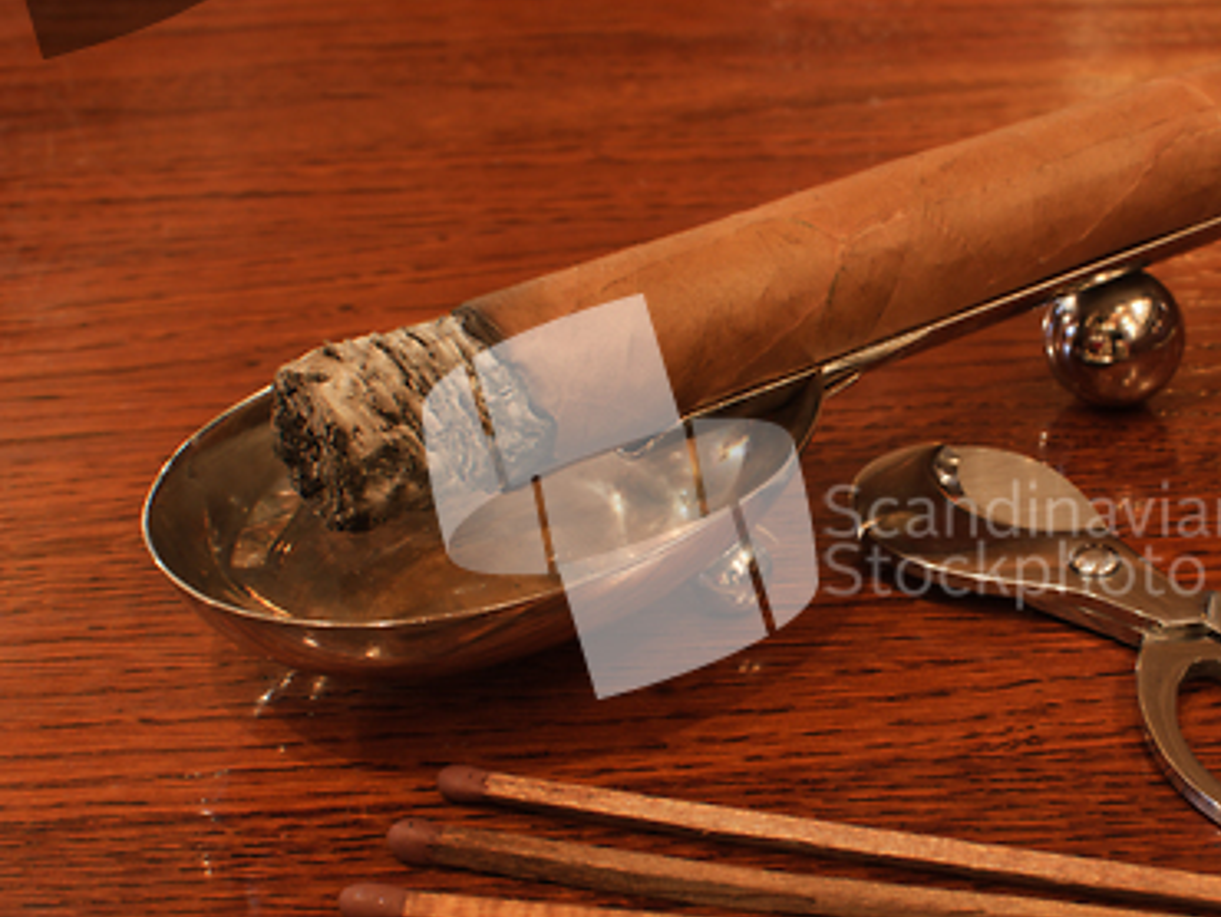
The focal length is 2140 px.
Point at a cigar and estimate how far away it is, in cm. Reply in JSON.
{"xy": [820, 272], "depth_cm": 26.3}
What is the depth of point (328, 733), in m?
0.25
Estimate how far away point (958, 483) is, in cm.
27.7
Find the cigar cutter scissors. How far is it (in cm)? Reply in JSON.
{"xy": [1212, 644], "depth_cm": 25.0}
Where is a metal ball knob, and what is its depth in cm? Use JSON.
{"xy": [1113, 341], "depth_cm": 29.0}
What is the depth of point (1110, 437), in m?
0.30
